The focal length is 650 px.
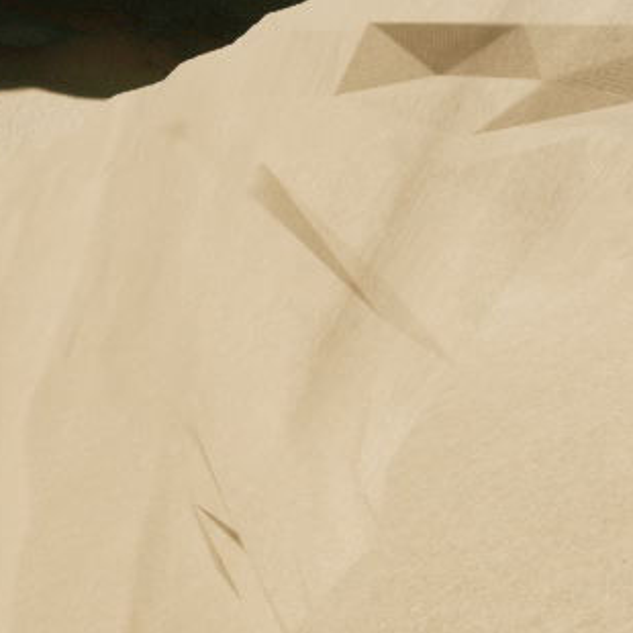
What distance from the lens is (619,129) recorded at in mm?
2501

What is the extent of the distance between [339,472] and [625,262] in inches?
103

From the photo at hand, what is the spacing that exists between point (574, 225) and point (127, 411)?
5083mm

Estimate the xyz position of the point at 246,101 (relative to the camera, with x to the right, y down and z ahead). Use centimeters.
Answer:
(-60, -193, 578)

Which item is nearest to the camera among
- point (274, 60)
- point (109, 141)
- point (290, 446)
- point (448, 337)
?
point (448, 337)

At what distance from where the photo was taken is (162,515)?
620 centimetres

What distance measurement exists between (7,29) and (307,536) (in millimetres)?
33452

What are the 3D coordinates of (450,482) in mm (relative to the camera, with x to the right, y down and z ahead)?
(489, 574, 2387)

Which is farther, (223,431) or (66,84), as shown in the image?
(66,84)

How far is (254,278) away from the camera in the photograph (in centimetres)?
554

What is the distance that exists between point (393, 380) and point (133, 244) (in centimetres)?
448

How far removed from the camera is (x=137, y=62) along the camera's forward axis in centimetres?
3280

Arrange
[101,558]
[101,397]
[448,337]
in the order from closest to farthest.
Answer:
1. [448,337]
2. [101,558]
3. [101,397]

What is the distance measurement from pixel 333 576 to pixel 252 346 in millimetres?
1946

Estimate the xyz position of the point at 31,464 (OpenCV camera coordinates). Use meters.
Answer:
(-2.65, 1.33, 7.31)

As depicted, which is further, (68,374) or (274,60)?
(68,374)

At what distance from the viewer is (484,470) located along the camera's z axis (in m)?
2.25

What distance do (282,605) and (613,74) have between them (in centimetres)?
365

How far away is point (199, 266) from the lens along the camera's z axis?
6.43 m

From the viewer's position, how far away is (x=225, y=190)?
6182 millimetres

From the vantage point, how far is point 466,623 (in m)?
1.79

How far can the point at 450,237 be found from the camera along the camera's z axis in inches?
140

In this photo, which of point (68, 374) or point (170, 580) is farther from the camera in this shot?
point (68, 374)
